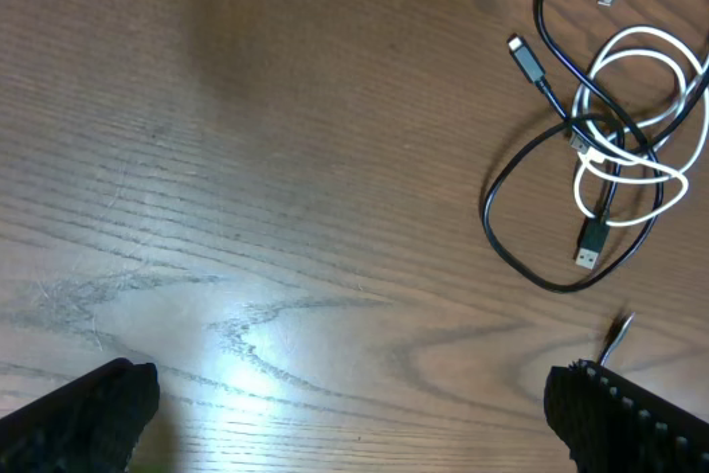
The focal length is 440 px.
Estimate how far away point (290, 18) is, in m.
0.218
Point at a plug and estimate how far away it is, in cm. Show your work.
Pixel: (595, 230)
Edge pixels: (584, 266), (599, 217)
Span in the image = √((599 - 584)² + (266 - 217)²) = 51 px
Physical span ≈ 3.6 cm
Distance from the camera = focal length · physical span / span in the image = 440 · 3.6 / 51 = 31.1 cm
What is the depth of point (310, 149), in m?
0.241
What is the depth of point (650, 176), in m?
0.308
